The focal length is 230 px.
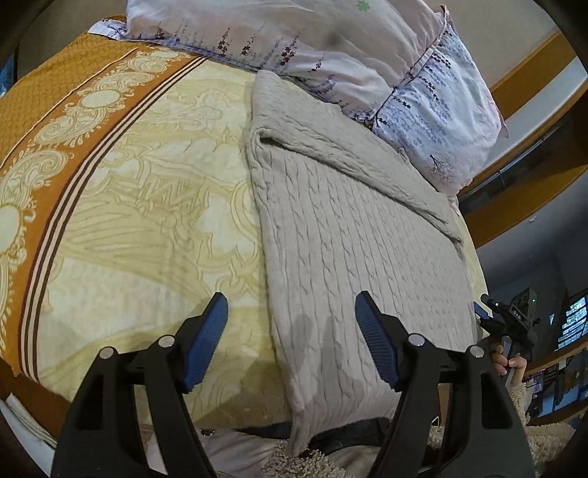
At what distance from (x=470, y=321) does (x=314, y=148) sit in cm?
41.0

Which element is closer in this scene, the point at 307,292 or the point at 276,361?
the point at 276,361

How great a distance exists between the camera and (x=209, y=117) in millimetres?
184

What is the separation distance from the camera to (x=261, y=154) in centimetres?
18.2

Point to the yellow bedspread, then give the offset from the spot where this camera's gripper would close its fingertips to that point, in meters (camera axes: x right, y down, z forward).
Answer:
[147,221], offset (-0.087, -0.046, -0.016)

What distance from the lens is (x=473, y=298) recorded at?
38.7cm

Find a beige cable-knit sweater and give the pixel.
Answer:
[353,235]

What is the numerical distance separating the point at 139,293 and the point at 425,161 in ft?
1.881

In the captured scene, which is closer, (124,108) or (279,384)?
(279,384)

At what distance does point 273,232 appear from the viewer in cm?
15.4

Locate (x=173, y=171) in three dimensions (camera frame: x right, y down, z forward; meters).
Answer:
(-0.083, -0.047, 0.137)

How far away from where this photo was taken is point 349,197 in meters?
0.237

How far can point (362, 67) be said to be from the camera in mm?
305

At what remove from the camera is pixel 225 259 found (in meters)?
0.133

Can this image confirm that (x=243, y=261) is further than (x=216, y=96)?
No

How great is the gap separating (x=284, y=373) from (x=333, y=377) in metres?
0.037

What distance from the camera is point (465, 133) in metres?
0.388

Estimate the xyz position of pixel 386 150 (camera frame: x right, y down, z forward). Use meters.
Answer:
(0.188, -0.181, 0.402)

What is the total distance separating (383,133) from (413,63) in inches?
7.25
